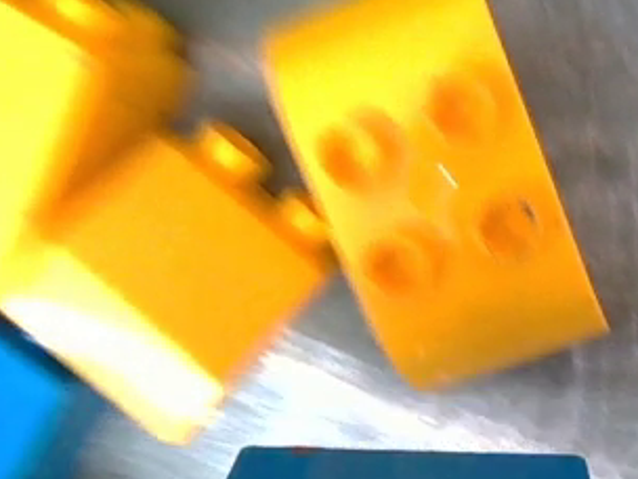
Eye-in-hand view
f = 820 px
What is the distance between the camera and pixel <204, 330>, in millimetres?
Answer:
around 115mm
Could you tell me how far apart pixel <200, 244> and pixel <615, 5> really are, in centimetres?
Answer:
around 7.0cm
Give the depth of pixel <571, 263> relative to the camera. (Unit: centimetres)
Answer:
around 11.0cm
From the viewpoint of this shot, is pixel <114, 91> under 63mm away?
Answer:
no
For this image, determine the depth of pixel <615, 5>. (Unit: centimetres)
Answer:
around 12.1cm
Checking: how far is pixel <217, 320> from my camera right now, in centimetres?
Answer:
around 11.6cm
